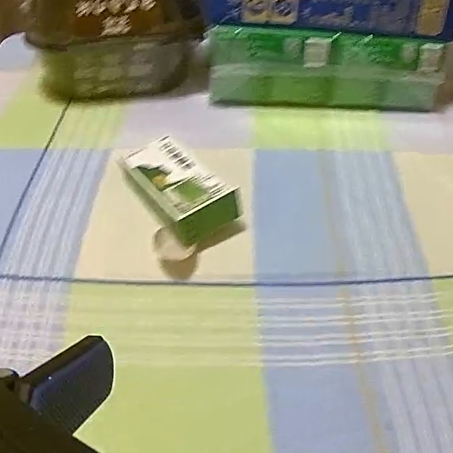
Can I get the width of the small green box seen at (191, 201)? Answer in a sentence.
In reality, the small green box seen at (191, 201) is 5.5 cm wide.
Is the dark HONGLU container nearer to the camera than the small green box seen at (191, 201), or the other way round? Answer in a sentence.
Of the two, the small green box seen at (191, 201) and the dark HONGLU container, the one nearest the camera is the small green box.
